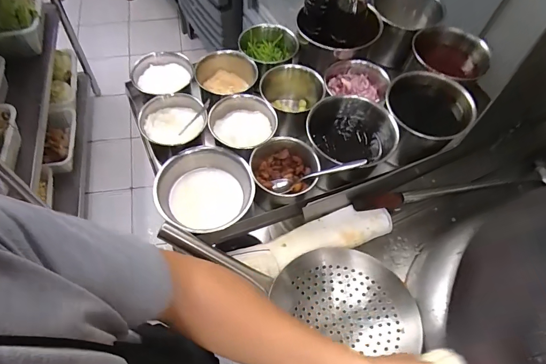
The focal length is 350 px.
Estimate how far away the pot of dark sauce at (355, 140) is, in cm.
64.3
